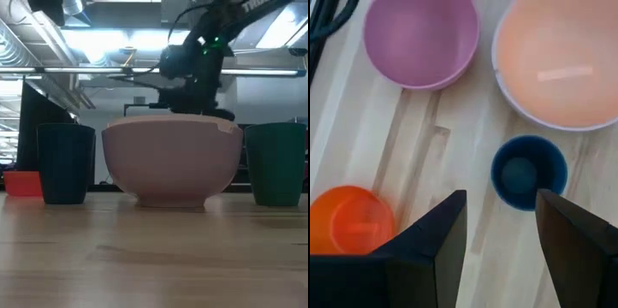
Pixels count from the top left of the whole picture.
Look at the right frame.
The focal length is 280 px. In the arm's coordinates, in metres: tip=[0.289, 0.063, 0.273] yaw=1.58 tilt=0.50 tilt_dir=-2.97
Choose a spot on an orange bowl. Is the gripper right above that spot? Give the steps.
Orange bowl: at (348, 221)
Where the gripper would land: (497, 198)
Error right in the image ~ -0.215 m
Error up in the image ~ -0.034 m
Image right, in the arm's axes = (cos(yaw), sin(yaw)) = (cos(1.58), sin(1.58)) = (-0.009, 1.000)
Image up, in the arm's axes = (-sin(yaw), cos(yaw)) = (-1.000, -0.009)
Move = error right * image right + error up * image up = -0.215 * (-0.009, 1.000) + (-0.034) * (-1.000, -0.009) = (0.036, -0.215) m
New position = tip + move = (0.289, 0.063) + (0.036, -0.215) = (0.325, -0.152) m
Distance to move = sqrt(0.036**2 + (-0.215)**2) = 0.218 m
Lined up (within 0.02 m)? 0.218 >= 0.02, so no
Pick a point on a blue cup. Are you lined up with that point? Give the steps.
Blue cup: at (528, 172)
Where the gripper would land: (497, 198)
Error right in the image ~ 0.042 m
Error up in the image ~ 0.035 m
Image right, in the arm's axes = (cos(yaw), sin(yaw)) = (cos(1.58), sin(1.58)) = (-0.009, 1.000)
Image up, in the arm's axes = (-sin(yaw), cos(yaw)) = (-1.000, -0.009)
Move = error right * image right + error up * image up = 0.042 * (-0.009, 1.000) + 0.035 * (-1.000, -0.009) = (-0.035, 0.042) m
New position = tip + move = (0.289, 0.063) + (-0.035, 0.042) = (0.254, 0.105) m
Distance to move = sqrt((-0.035)**2 + 0.042**2) = 0.055 m
Lined up (within 0.02 m)? 0.055 >= 0.02, so no
